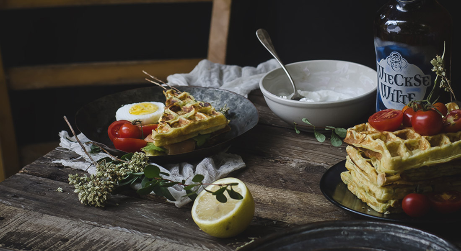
- How far off is the white ceramic bowl from whoever took this picture in meters?
- 0.957 metres
- Does the camera see the metal spoon from a shorter distance than the stacked savory waffle at pixel (187,122)?
- no
- In this image, is the dried flower sprig at pixel (132,174) over 0.4 metres away from the camera?
- yes
- How far does the dark metal plate at pixel (216,97) lie from the point of view of this shot in meters?
- 0.942 metres
- how far away is the dried flower sprig at pixel (132,174) from the metal spoon at pixel (272,49)
I need it in meters.
- 0.293 metres
